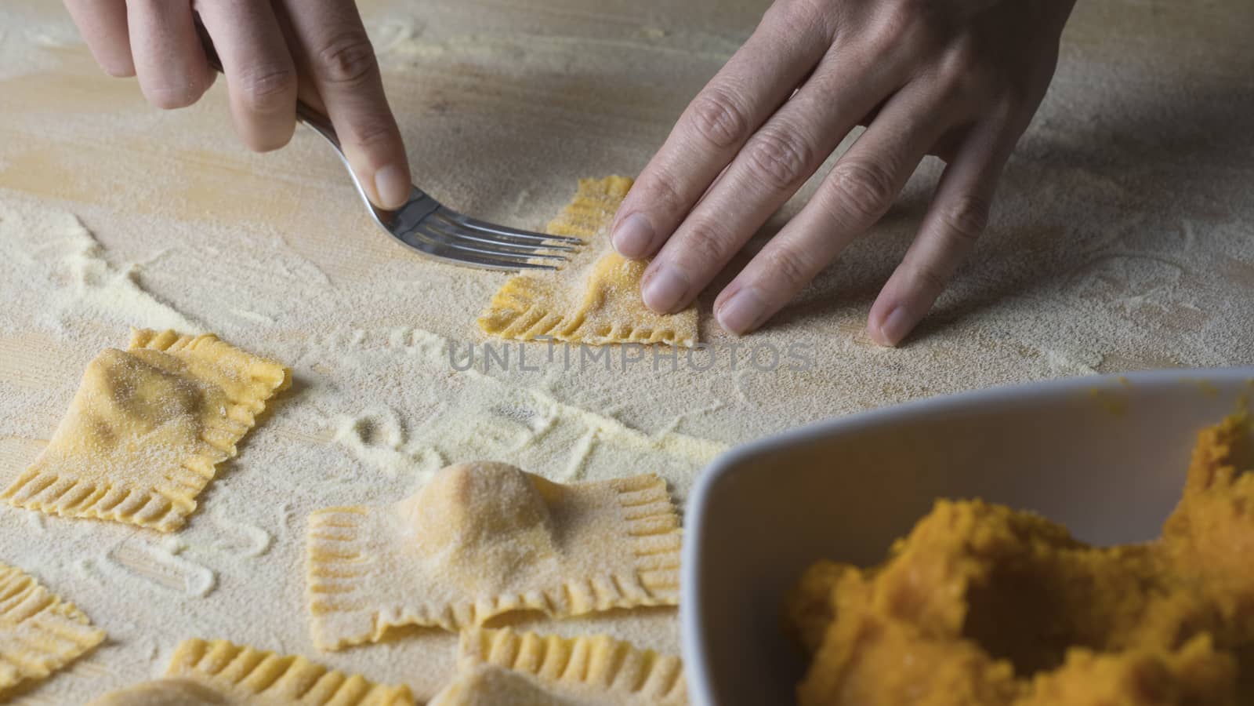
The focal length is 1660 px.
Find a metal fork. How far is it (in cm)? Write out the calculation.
Location: (436, 217)
Endpoints: (196, 25), (557, 267)
Apparent span = √((557 - 196)² + (267 - 25)²) = 435 px
Real span ≈ 11.7 cm
Depth = focal length · real span / apparent span = 1660 · 11.7 / 435 = 44.6 cm
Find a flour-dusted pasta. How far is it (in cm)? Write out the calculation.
Location: (491, 553)
Endpoints: (310, 576), (679, 530)
Apparent span = √((679 - 310)² + (576 - 530)²) = 372 px
Real span ≈ 7.9 cm
Depth = focal length · real span / apparent span = 1660 · 7.9 / 372 = 35.3 cm
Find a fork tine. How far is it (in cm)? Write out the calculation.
Location: (482, 249)
Endpoints: (414, 229), (564, 261)
Apparent span = √((564 - 414)² + (261 - 229)²) = 153 px
Real span ≈ 4.1 cm
Depth = focal length · real span / apparent span = 1660 · 4.1 / 153 = 44.5 cm
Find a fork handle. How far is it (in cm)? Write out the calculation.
Location: (313, 123)
Endpoints: (194, 20), (393, 211)
Apparent span = √((393 - 194)² + (211 - 20)²) = 276 px
Real span ≈ 7.5 cm
Depth = focal length · real span / apparent span = 1660 · 7.5 / 276 = 45.1 cm
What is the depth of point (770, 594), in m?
0.32
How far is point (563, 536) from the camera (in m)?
0.36
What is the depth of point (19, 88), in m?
0.52
